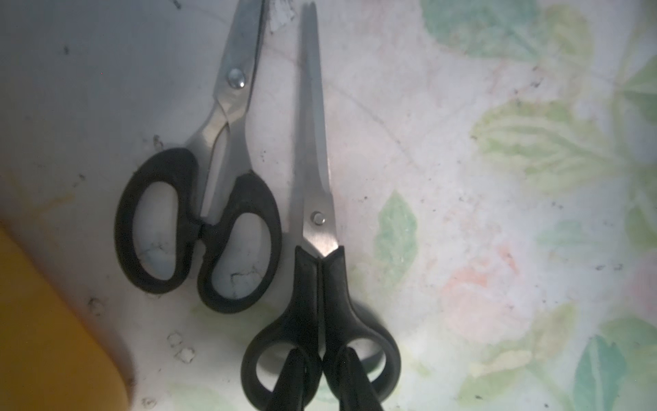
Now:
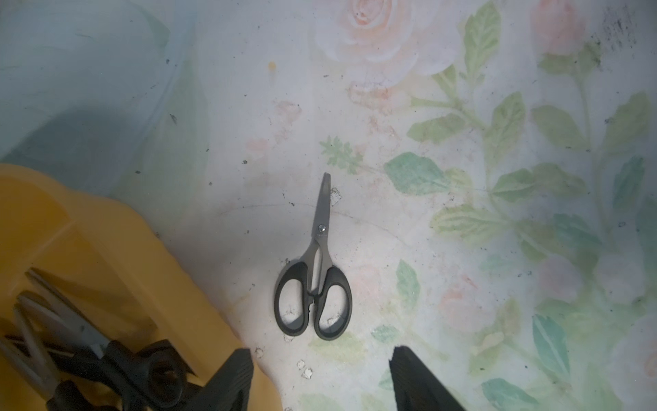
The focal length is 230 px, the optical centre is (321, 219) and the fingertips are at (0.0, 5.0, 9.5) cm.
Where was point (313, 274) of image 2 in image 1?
[210, 182]
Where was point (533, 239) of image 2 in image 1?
[653, 208]
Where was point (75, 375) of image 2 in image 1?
out of view
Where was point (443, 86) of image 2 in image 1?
out of view
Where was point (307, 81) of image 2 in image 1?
out of view
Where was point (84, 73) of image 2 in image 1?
out of view
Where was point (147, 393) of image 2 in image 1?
out of view
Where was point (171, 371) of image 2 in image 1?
out of view
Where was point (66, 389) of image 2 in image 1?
out of view
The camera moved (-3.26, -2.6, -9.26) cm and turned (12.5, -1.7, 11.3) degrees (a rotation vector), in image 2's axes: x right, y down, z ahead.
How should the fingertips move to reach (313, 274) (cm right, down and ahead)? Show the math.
Same point in image 1: (210, 182)
Lens distortion: small
Corrected for the turn = (210, 182) rotated by (-12.5, 1.7, -11.3) degrees = (218, 254)
Parallax in x = 218 − 313 = -95 px
Pixels from centre = 218 − 321 = -103 px
Depth = (focal length × move right − pixels from centre × move ahead) / parallax = (230 × (-3.26) − (-103) × (-9.26)) / (-95) = (-749.8 − 953.78) / (-95) = -1703.58 / (-95) = 17.9 cm
Right of the camera ≈ -0.6 cm
Down from the camera ≈ 4.0 cm
From the fingertips = (right, down, depth) − fingertips = (-0.6, 4.0, 17.9) − (0.0, 5.0, 9.5) = (-0.6, -1.0, 8.4) cm
Would the fingertips close on that exact spot? no
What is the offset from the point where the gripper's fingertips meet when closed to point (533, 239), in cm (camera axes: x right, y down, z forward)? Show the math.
Same point in image 1: (653, 208)
Lens distortion: small
Corrected for the turn = (653, 208) rotated by (-12.5, 1.7, -11.3) degrees = (665, 191)
Parallax in x = 665 − 533 = 132 px
Pixels from centre = 665 − 321 = 344 px
Depth = (focal length × move right − pixels from centre × move ahead) / parallax = (230 × (-3.26) − 344 × (-9.26)) / 132 = (-749.8 − (-3185.44)) / 132 = 2435.64 / 132 = 18.5 cm
Right of the camera ≈ 17.1 cm
Down from the camera ≈ 1.4 cm
From the fingertips = (right, down, depth) − fingertips = (17.1, 1.4, 18.5) − (0.0, 5.0, 9.5) = (17.1, -3.6, 9.0) cm
Would the fingertips close on that exact spot? no
